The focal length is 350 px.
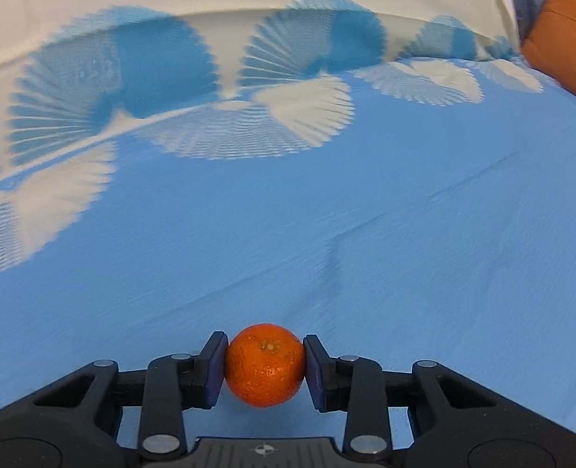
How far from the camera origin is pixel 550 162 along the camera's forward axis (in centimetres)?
36.9

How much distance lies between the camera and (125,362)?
0.186 m

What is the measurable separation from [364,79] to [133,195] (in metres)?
0.368

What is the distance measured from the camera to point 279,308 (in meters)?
0.218

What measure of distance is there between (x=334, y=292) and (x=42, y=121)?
14.84 inches

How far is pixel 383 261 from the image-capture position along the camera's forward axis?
0.809ft

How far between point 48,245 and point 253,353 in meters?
0.239

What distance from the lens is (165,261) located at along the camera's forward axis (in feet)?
0.801

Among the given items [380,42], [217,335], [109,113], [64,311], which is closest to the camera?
[217,335]

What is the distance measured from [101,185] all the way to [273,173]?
170 millimetres

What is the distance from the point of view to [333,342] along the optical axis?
0.657ft

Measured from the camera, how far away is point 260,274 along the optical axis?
237 millimetres

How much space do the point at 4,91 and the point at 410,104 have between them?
0.512 metres

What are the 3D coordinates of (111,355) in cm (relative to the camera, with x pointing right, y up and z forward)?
(-10.9, -7.4, 18.9)

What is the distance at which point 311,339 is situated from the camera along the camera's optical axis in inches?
5.06

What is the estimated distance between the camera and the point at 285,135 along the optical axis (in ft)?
1.201

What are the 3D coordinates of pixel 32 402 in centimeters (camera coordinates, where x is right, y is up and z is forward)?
(-5.9, -3.8, 5.8)

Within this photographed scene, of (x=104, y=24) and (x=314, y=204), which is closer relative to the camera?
(x=314, y=204)

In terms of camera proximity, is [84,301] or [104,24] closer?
[84,301]

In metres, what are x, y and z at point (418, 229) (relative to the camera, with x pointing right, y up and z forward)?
(0.105, 0.005, 0.271)

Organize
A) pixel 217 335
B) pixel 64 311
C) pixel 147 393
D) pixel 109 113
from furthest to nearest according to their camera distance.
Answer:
pixel 109 113 > pixel 64 311 > pixel 217 335 > pixel 147 393

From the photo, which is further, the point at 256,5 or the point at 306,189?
the point at 256,5

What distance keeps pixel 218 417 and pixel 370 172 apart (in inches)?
9.78
